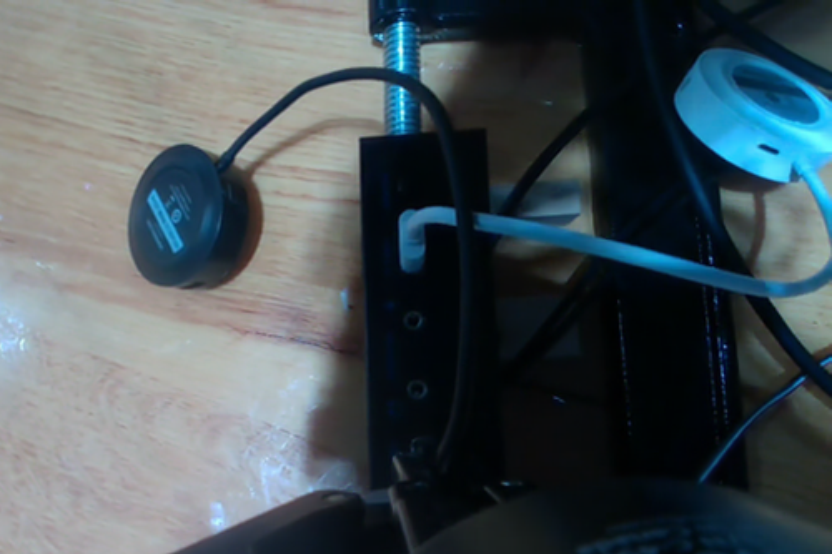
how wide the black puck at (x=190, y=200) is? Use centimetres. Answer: 5.2
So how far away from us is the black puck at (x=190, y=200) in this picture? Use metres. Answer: 0.307
